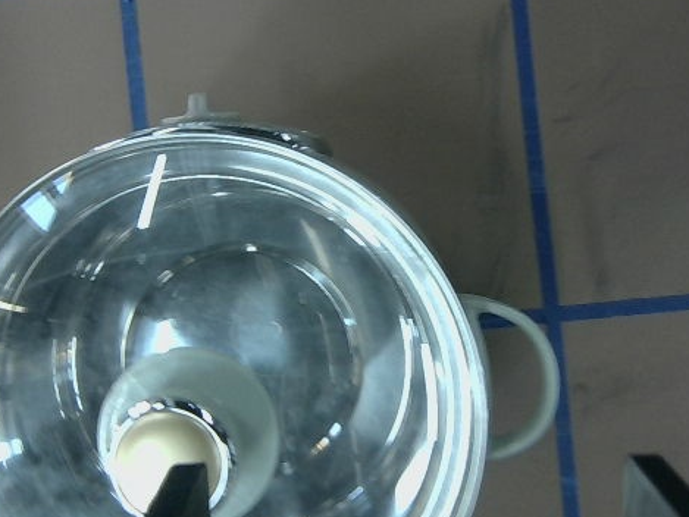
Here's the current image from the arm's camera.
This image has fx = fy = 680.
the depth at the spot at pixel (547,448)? 42.5 centimeters
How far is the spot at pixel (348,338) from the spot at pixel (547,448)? 16.2 centimeters
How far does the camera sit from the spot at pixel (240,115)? 41.7 centimeters
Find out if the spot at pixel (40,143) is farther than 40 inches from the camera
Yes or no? no
